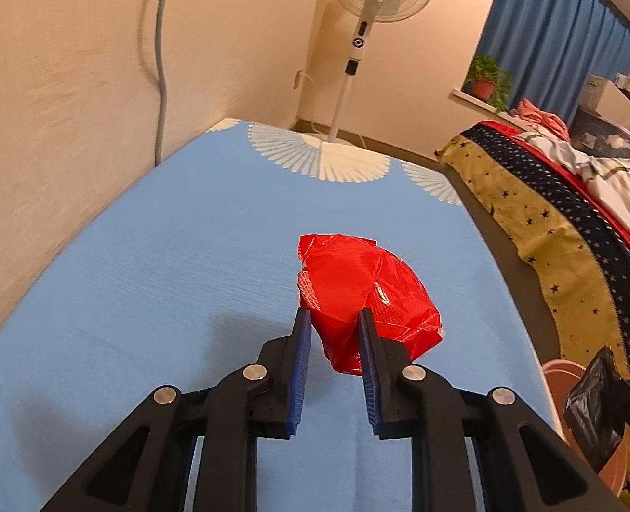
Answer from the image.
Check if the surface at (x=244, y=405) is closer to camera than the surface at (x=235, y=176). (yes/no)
Yes
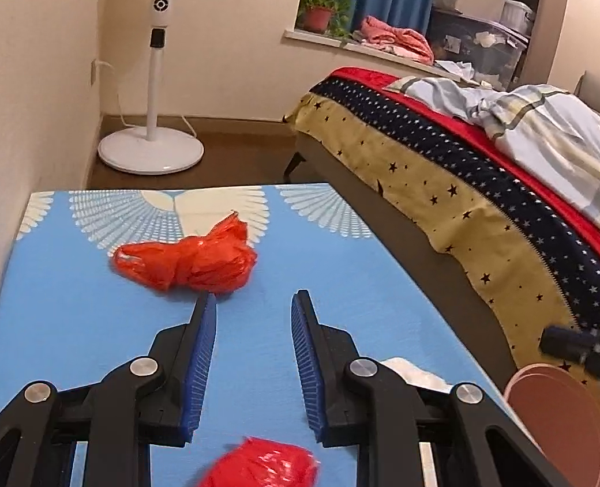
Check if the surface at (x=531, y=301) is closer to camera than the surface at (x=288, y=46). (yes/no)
Yes
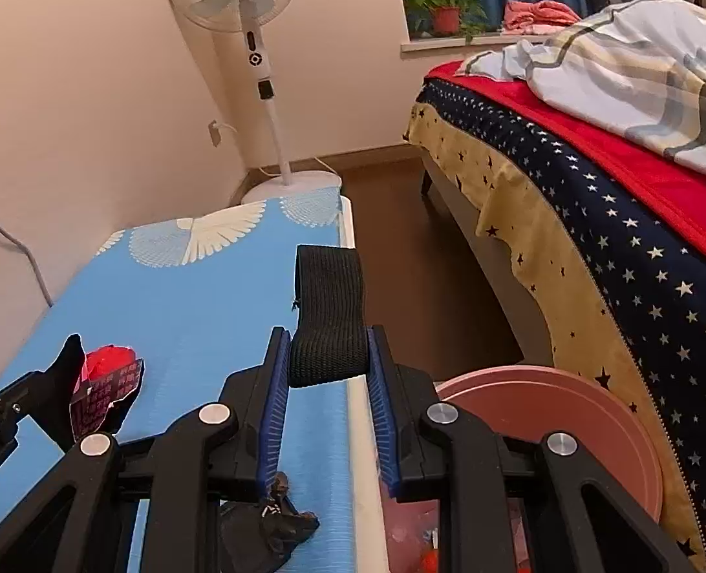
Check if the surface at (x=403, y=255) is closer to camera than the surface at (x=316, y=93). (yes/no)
Yes
